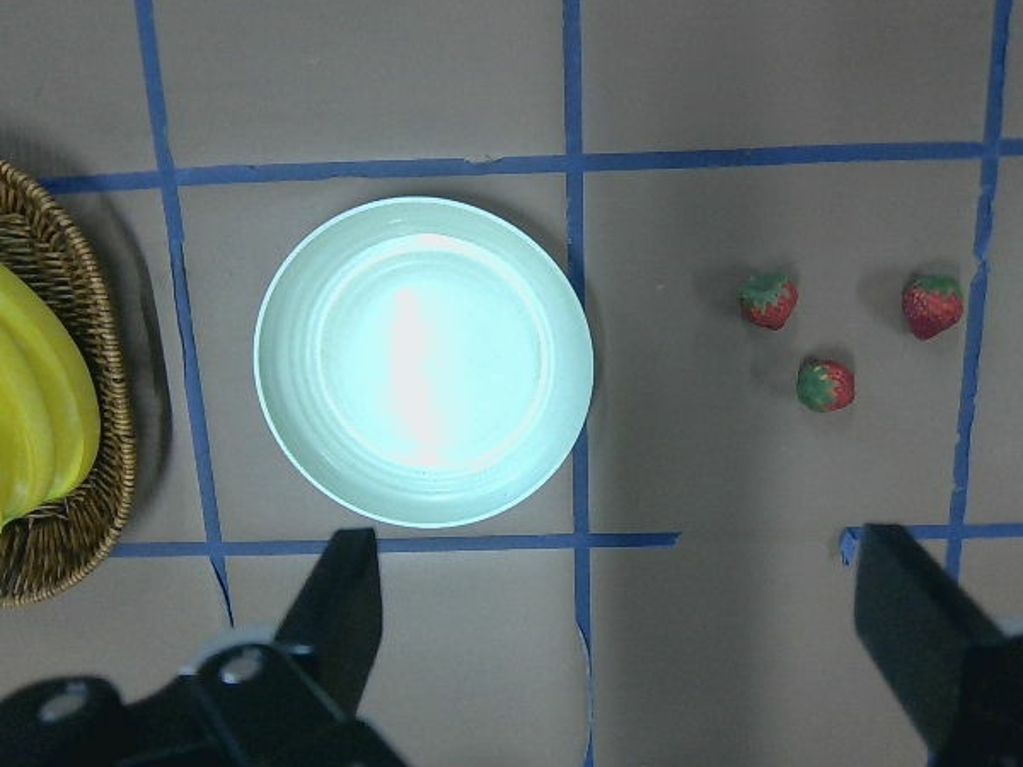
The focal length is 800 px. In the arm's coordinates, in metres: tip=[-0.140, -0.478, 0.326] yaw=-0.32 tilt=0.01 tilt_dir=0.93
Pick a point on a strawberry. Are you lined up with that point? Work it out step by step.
Strawberry: at (930, 299)
Where the gripper would land: (589, 314)
Error right in the picture ≈ 0.191 m
Error up in the picture ≈ 0.009 m
Picture right, in the arm's axes = (cos(yaw), sin(yaw)) = (cos(-0.32), sin(-0.32)) = (0.949, -0.315)
Picture up, in the arm's axes = (-sin(yaw), cos(yaw)) = (0.315, 0.949)
Move = error right · picture right + error up · picture up = 0.191 · (0.949, -0.315) + 0.009 · (0.315, 0.949) = (0.184, -0.052) m
Goal = tip + move = (-0.140, -0.478) + (0.184, -0.052) = (0.044, -0.530) m
Length of the move = √(0.184² + (-0.052)²) = 0.191 m
Lined up (within 0.02 m)? 0.191 ≥ 0.02, so no
